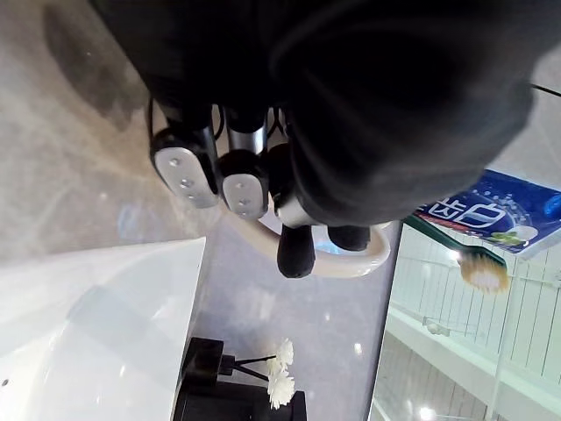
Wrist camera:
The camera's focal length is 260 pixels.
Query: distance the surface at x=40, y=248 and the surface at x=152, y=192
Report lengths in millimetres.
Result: 61 mm
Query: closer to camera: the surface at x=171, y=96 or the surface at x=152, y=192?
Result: the surface at x=171, y=96
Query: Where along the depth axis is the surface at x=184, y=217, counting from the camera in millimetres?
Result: 229 mm
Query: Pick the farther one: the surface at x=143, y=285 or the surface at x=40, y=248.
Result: the surface at x=143, y=285
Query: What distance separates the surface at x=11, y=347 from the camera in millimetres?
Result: 189 mm
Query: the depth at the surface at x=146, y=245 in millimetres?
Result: 222 mm
